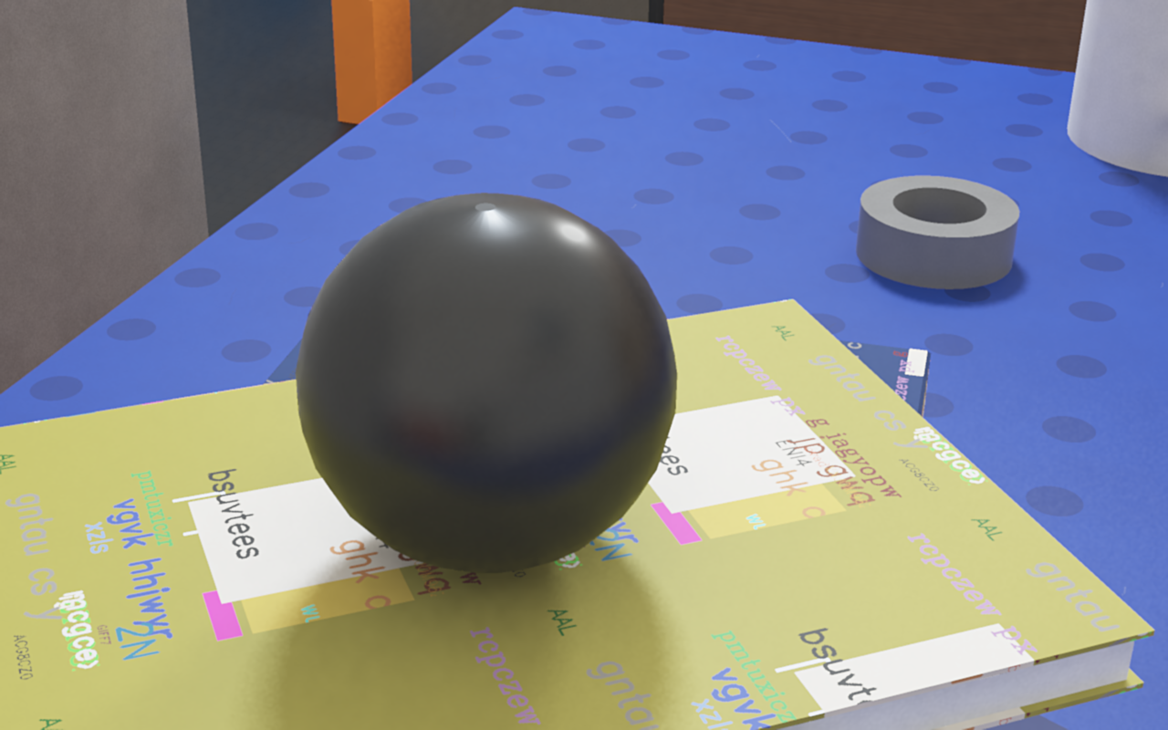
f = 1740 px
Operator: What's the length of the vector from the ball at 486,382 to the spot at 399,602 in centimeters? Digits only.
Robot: 4.5
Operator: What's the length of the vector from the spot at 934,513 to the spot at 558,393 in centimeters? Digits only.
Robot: 8.0
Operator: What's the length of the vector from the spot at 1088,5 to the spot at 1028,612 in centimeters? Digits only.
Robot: 48.5
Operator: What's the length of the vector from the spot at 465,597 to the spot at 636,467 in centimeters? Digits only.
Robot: 3.5
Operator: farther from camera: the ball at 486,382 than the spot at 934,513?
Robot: no
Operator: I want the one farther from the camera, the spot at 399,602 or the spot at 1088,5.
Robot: spot at 1088,5
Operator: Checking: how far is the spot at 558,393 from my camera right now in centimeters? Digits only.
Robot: 23.5
